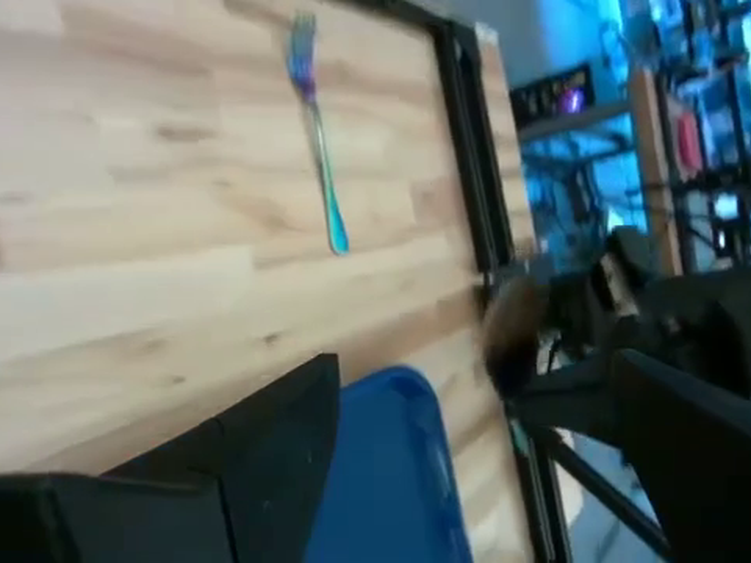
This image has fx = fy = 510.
To point the jaws dead-on at the fork, how much should they move horizontally and vertically in the end effector's frame? Use centimetres. No need to be exact. Left: 12 centimeters; up: 12 centimeters
Side offset from my fingertips to the light blue handle? Use centimetres. No need to be exact. Left: 10 centimeters
19 centimeters forward along the gripper axis — would that still leave it short of the light blue handle? (Y/N) Y
how much further forward from the jaw tips to the fork
Use centimetres. No need to be exact. 41 centimeters
